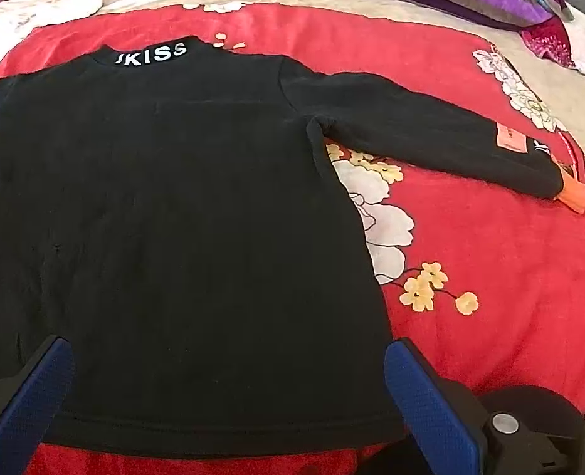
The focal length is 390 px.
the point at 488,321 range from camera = 25.4 cm
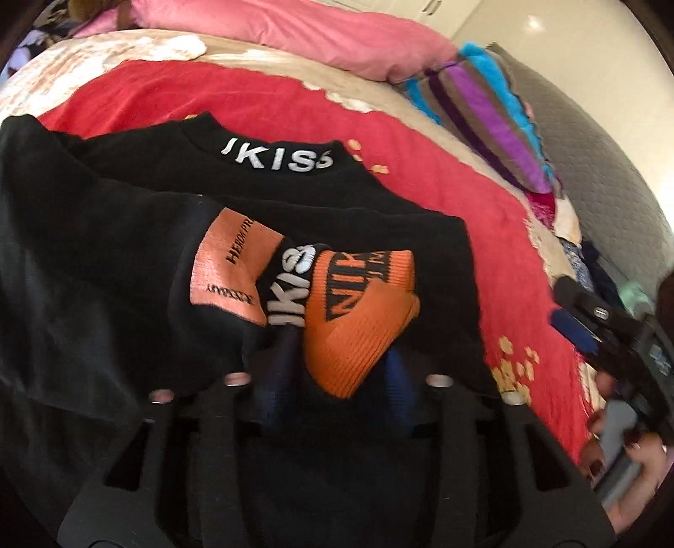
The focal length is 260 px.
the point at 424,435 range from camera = 6.3 cm
